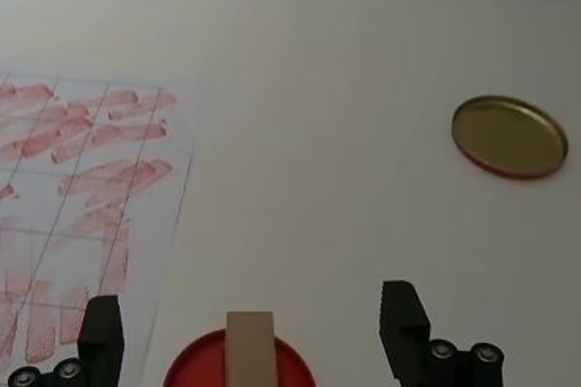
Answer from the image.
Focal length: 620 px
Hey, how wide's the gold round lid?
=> 66 millimeters, roughly.
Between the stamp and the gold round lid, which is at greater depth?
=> The gold round lid, by depth.
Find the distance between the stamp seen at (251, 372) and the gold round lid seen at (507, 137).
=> Somewhere around 224 millimeters.
